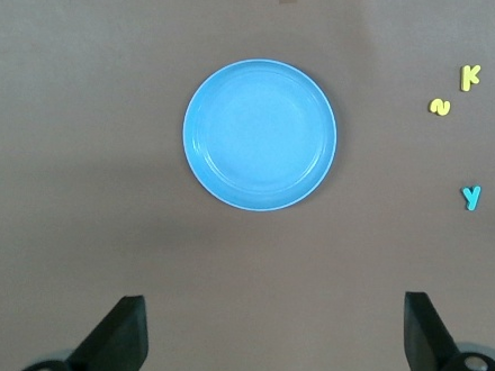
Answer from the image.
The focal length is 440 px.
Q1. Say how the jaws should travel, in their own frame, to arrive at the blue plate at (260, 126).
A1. left by 0.050 metres, up by 0.040 metres, forward by 0.421 metres

